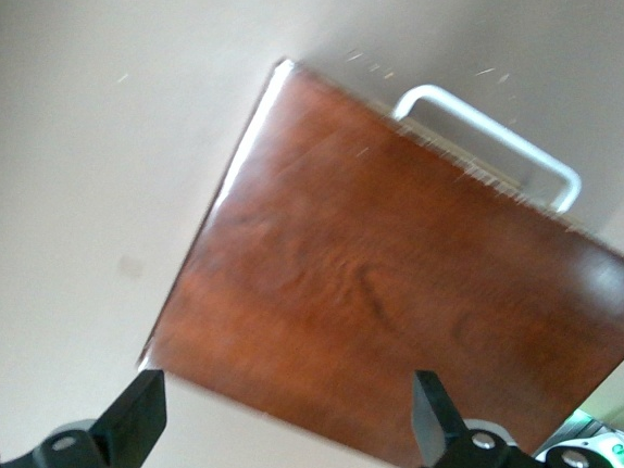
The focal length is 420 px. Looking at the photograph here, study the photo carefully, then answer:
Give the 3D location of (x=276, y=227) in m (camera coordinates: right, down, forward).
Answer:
(-0.025, -0.005, 0.295)

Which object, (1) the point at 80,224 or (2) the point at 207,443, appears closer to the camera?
(1) the point at 80,224

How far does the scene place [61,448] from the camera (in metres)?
0.105

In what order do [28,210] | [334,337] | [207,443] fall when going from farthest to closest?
[207,443], [28,210], [334,337]

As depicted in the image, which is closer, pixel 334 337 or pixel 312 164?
pixel 312 164

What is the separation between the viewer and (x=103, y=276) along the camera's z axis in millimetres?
545

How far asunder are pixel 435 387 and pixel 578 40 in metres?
0.463

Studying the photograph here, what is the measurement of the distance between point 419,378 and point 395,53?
1.283 feet

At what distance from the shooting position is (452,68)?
448 millimetres

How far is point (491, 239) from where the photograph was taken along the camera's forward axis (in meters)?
0.297

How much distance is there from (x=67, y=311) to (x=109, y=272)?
0.088 m

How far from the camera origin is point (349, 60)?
17.58 inches

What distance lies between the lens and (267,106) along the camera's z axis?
0.267 meters

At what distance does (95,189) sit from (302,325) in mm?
334

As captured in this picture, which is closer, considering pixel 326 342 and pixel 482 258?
pixel 482 258

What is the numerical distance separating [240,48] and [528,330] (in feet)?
1.265

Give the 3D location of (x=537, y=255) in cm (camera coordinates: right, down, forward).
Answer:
(16.3, 1.6, 30.1)

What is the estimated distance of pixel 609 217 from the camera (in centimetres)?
50.8

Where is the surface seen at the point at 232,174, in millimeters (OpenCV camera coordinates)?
(-54, -40, 283)

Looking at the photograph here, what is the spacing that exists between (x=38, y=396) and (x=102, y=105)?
17.35 inches

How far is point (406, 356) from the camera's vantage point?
1.092 feet

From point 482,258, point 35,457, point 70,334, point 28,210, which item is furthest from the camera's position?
point 70,334

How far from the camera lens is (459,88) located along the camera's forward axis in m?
0.456
